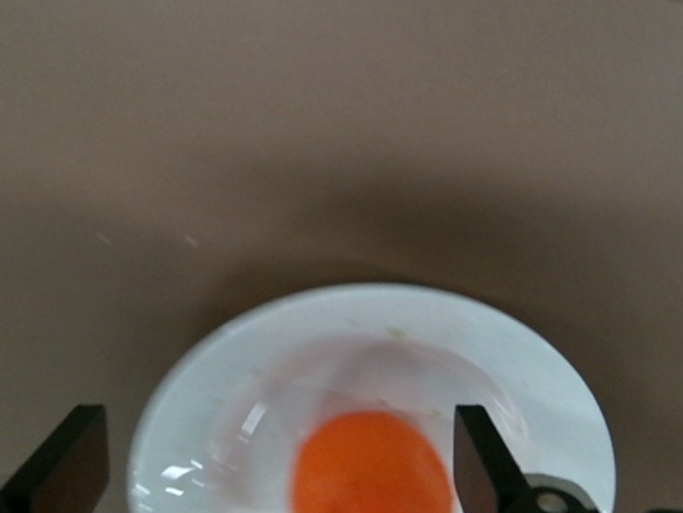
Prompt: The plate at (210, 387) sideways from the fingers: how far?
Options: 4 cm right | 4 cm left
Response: 4 cm left

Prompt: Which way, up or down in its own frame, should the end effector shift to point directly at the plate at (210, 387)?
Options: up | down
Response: down

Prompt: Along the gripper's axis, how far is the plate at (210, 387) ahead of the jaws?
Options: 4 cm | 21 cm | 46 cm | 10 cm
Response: 10 cm

